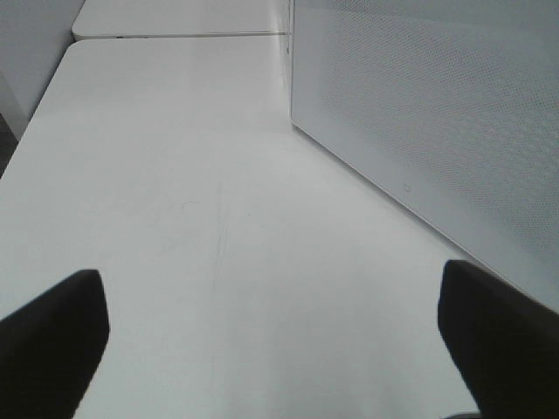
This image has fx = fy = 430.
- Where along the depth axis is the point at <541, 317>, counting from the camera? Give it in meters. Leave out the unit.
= 0.088
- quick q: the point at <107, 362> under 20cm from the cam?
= no
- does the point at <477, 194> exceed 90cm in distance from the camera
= no
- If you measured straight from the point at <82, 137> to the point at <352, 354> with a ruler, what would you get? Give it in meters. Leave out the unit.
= 0.418
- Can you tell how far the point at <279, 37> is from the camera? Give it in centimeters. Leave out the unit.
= 71.0
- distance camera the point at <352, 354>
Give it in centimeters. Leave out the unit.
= 36.3
